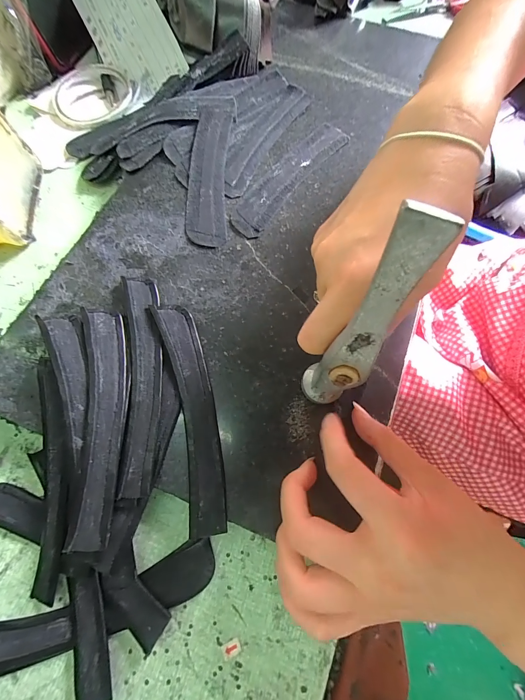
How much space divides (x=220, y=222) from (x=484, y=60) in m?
0.198

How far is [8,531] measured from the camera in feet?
0.695

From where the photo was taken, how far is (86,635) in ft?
0.613

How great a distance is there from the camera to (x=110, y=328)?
9.07 inches

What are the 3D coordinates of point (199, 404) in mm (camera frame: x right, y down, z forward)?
(-46, 39, 220)

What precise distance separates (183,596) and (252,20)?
543mm

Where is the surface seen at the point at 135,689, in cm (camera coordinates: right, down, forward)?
(-7.8, 20.8, 18.5)

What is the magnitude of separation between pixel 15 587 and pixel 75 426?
0.114 m

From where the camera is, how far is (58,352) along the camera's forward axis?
218 millimetres

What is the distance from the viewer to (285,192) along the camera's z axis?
29.1 cm

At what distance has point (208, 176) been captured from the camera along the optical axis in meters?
0.289

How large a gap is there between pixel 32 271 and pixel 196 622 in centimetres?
32.0

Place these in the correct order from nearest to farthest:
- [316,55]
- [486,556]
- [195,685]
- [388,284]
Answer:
1. [388,284]
2. [486,556]
3. [195,685]
4. [316,55]

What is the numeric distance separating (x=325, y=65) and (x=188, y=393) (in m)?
0.415

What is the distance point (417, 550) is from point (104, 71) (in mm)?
554

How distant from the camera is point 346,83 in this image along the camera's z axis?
0.351 metres

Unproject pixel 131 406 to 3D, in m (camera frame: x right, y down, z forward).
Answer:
(-0.093, 0.039, 0.213)

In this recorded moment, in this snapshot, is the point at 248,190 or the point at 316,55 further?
the point at 316,55

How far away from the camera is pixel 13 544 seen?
8.29 inches

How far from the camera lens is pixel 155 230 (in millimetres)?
273

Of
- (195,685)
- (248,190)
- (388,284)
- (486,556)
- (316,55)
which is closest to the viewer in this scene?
(388,284)

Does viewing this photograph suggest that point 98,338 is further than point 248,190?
No

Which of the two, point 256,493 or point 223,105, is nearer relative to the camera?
point 256,493
